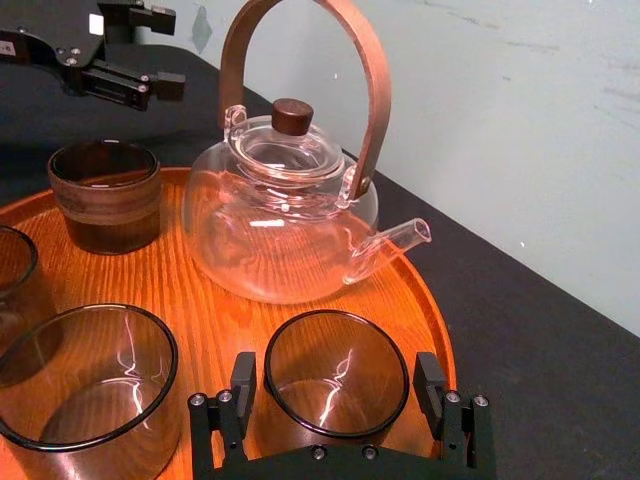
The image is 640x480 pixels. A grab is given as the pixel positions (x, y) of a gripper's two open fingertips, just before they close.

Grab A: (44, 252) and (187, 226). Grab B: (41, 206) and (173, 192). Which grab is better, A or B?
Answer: B

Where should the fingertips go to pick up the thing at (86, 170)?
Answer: [[39, 202], [174, 191]]

